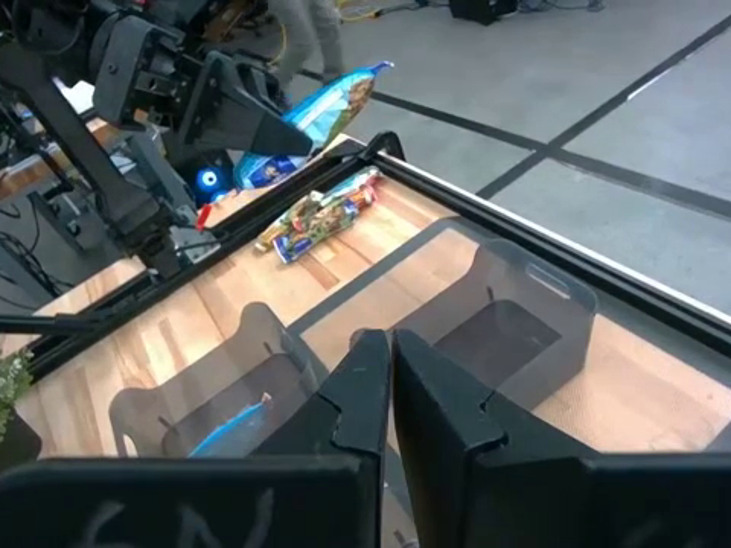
What depth would a depth sensor at the camera report for the spot at pixel (169, 291)?
A. 1.15 m
B. 0.75 m
C. 0.49 m
D. 0.32 m
Answer:
B. 0.75 m
Estimate the camera's range to the spot at pixel (460, 60).
A. 6.14 m
B. 3.11 m
Answer:
B. 3.11 m
Work out which of the spot at pixel (233, 64) and the spot at pixel (422, 174) is closer to the camera.
A. the spot at pixel (233, 64)
B. the spot at pixel (422, 174)
Answer:
A. the spot at pixel (233, 64)
camera distance: the spot at pixel (539, 398) less than the spot at pixel (156, 369)?
A. No
B. Yes
Answer:
B. Yes
